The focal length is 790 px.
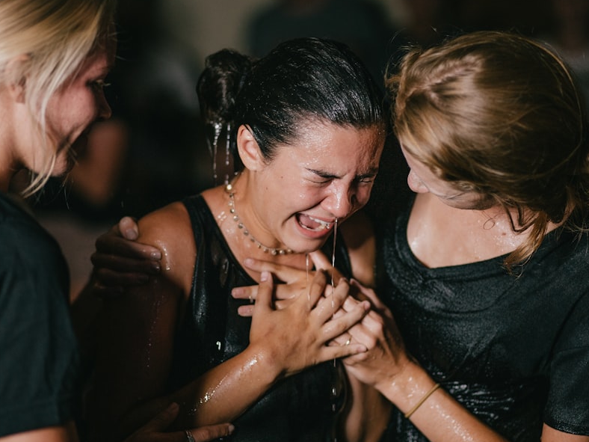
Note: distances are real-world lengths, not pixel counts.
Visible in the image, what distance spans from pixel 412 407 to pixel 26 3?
111 cm

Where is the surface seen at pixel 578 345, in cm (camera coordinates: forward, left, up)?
(160, -58, -25)

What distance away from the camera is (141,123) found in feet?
12.6

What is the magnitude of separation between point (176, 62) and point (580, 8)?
6.87 feet

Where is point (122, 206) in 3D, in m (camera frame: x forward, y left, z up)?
(2.40, 0.51, 0.04)

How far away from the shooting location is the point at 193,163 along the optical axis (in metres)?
4.07

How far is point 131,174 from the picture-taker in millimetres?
3439

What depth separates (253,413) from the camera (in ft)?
5.56

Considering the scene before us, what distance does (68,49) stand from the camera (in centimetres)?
122

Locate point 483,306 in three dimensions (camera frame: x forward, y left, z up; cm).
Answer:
(172, -41, -19)

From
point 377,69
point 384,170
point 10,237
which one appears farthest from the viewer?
point 377,69

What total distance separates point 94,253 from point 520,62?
94 cm

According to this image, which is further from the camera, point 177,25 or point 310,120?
point 177,25

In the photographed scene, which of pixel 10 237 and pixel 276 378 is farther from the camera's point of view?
pixel 276 378

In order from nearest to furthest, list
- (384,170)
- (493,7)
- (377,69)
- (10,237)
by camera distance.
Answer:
1. (10,237)
2. (384,170)
3. (377,69)
4. (493,7)

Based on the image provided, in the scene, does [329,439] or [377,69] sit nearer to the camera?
[329,439]

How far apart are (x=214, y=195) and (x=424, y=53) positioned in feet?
1.87

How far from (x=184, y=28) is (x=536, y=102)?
12.7ft

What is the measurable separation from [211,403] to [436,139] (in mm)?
705

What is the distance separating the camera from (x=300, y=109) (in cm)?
159

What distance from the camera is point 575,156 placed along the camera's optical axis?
150 centimetres

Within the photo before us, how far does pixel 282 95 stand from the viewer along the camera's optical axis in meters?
1.61

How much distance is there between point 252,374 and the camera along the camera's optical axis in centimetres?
163
